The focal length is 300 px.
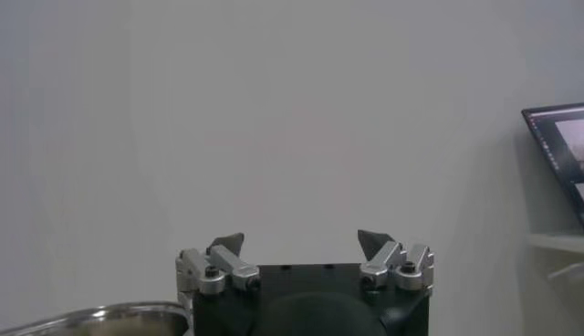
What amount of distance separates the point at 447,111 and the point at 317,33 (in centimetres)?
32.6

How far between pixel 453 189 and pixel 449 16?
1.247 feet

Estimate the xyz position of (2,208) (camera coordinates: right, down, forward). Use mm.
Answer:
(-611, 74, 624)

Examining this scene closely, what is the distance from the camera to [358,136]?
62.5 centimetres

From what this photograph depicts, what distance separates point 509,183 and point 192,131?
671 mm

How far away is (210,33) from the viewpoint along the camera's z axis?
2.154 ft

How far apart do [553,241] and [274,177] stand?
523mm

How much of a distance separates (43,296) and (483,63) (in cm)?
104.5

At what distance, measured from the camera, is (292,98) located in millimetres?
634

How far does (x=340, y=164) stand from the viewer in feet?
2.031

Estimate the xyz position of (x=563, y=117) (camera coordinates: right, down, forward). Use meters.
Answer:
(0.548, -0.114, 0.605)

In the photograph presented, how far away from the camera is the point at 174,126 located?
63.2 centimetres

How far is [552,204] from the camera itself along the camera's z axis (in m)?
0.616

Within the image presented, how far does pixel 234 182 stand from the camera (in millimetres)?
618

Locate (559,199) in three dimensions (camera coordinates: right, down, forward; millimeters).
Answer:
(553, 54, 618)

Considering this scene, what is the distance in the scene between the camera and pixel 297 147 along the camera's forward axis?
623 millimetres

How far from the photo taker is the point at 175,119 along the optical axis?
0.633 meters

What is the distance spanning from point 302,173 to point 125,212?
0.374 metres
